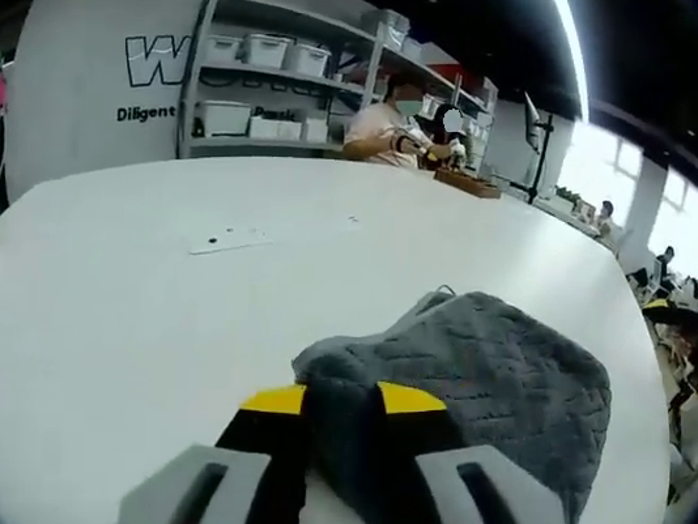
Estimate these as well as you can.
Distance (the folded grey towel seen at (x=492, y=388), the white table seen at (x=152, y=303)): 9.7 inches
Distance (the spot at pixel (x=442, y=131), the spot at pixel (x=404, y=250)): 72.3 inches
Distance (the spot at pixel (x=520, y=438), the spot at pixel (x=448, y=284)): 8.9 inches
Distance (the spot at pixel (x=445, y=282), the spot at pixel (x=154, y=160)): 97.6 inches
